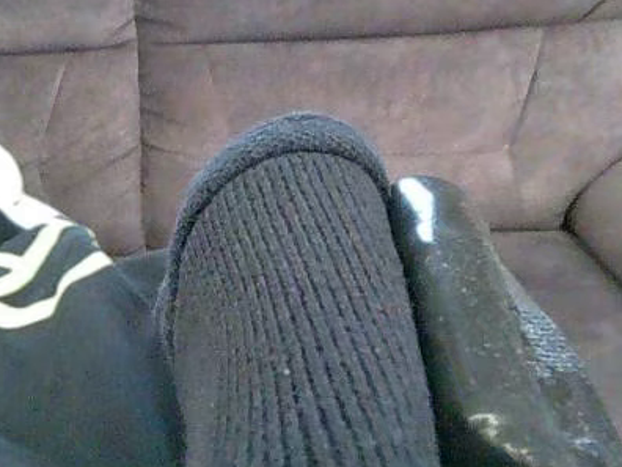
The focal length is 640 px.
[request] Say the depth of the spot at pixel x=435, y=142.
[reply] 94.7 cm.
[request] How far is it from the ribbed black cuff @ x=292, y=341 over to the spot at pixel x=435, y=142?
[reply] 91.7 cm.
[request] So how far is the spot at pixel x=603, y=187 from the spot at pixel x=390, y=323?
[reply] 99.6 cm.
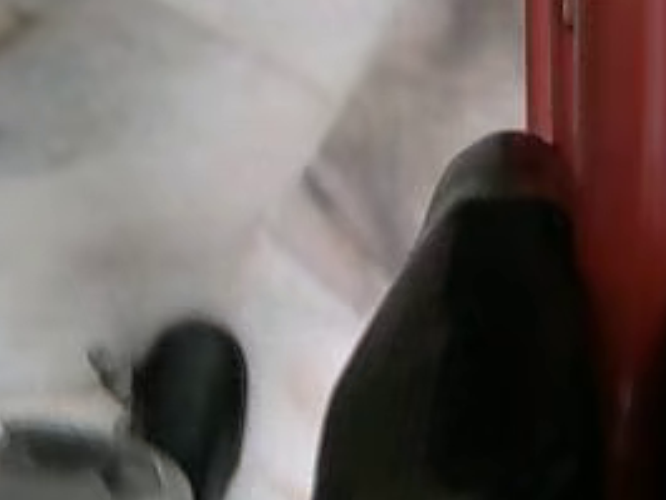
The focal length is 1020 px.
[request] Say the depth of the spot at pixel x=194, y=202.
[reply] 67.2 cm.
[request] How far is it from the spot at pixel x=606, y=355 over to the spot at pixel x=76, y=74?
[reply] 64.2 cm.
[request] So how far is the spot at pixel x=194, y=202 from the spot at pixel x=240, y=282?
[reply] 5.9 cm.
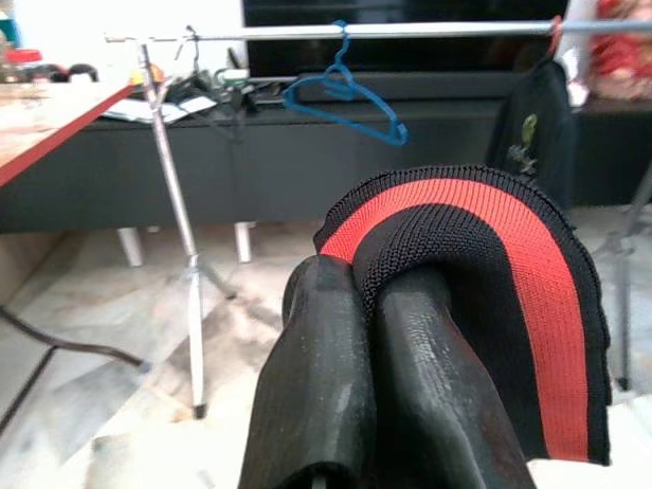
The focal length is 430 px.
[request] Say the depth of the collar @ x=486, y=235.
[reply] 8.7 cm.
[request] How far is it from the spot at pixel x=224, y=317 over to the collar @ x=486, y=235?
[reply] 134.6 cm.
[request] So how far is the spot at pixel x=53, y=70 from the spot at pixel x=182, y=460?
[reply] 126.4 cm.
